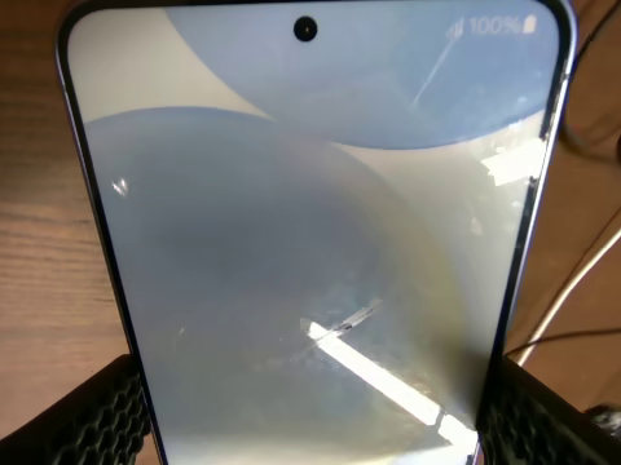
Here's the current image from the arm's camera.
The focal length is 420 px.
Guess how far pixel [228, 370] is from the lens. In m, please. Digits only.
0.088
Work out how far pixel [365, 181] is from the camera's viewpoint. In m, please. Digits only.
0.069
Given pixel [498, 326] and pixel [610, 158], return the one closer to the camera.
pixel [498, 326]
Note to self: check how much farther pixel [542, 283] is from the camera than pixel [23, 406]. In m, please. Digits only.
0.224
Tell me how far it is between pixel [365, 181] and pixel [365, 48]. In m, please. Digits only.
0.020
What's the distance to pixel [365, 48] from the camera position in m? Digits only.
0.062
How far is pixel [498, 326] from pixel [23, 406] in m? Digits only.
0.273
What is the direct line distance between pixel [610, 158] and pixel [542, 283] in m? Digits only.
0.146
